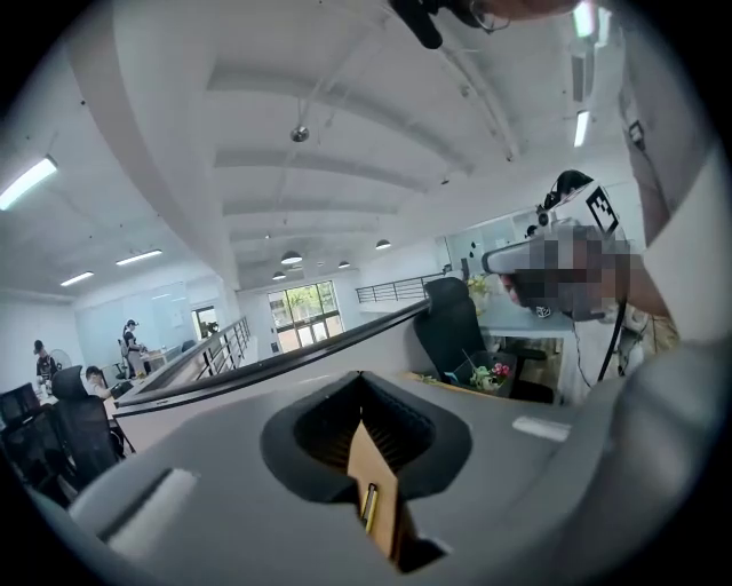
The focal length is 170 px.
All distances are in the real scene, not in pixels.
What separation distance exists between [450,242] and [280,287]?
23.703ft

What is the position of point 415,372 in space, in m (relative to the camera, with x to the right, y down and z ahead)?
(0.296, 0.458, 0.883)

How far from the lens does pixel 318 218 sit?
17.274 feet

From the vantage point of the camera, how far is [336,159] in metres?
3.023

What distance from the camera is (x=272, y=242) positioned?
18.879 ft

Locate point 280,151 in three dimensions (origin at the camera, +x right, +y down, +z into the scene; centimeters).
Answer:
(-142.9, -243.1, 238.5)

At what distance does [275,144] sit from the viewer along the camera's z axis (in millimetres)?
2191

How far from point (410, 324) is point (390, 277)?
21.363 feet

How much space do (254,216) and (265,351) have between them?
17.525 ft

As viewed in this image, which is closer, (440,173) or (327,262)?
(440,173)

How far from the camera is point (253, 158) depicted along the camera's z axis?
2.258 m

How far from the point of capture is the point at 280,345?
680.7 centimetres

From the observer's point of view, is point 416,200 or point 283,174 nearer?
point 283,174

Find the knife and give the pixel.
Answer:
(368,505)

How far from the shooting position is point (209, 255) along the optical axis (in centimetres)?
233.3

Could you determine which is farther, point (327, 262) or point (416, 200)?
point (327, 262)

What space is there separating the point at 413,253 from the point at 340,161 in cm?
459.0

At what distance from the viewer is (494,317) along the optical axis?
1120 millimetres
